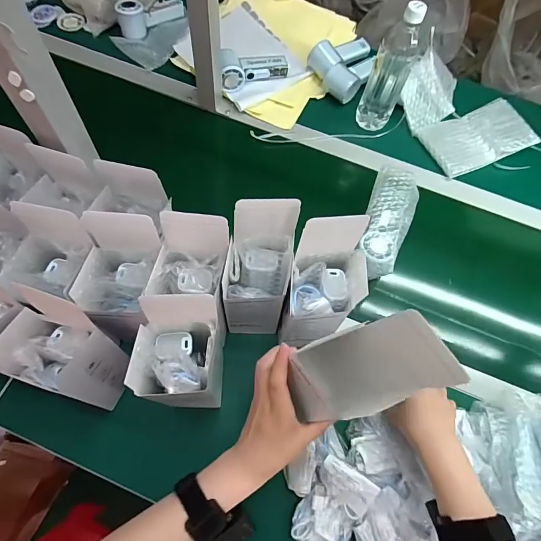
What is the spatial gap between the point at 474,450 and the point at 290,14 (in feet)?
2.935

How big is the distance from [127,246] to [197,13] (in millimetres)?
409

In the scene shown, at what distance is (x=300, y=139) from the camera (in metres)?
0.728

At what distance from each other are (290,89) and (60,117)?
0.514 metres

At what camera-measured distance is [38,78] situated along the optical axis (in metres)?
0.336

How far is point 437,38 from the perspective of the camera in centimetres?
132.9

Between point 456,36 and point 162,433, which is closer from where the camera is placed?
point 162,433

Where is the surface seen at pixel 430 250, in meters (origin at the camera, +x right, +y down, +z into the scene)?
(0.488, -0.061, 1.150)

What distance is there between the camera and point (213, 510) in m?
0.339

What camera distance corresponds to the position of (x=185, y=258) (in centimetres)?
42.0

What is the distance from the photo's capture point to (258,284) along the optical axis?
1.503ft

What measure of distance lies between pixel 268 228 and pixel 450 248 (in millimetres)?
857

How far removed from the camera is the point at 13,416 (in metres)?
0.519

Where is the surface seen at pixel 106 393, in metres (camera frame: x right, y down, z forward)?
(-0.208, 0.156, 0.460)

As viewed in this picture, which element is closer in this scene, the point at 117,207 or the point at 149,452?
the point at 117,207

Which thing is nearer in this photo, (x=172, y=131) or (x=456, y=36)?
(x=172, y=131)

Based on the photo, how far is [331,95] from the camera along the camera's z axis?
780 mm

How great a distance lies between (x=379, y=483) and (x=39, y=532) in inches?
42.02

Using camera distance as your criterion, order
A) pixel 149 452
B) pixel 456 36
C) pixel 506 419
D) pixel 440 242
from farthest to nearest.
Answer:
1. pixel 456 36
2. pixel 440 242
3. pixel 149 452
4. pixel 506 419

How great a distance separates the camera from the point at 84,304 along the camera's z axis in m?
0.398

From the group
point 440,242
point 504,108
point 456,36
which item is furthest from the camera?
point 456,36

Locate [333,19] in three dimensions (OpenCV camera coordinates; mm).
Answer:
(136, -547, 826)

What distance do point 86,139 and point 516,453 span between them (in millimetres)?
620
